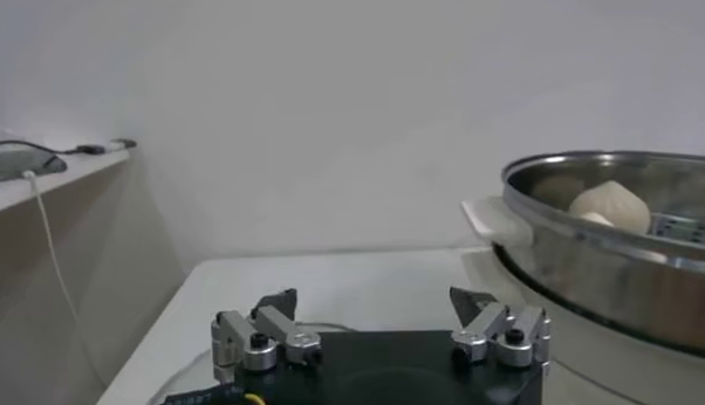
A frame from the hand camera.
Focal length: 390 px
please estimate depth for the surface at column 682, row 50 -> Approximately 61.9 centimeters
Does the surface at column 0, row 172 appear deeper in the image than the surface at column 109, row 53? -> No
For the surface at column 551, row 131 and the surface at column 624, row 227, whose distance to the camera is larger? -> The surface at column 551, row 131
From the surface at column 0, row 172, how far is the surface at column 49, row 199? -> Approximately 25.7 centimeters
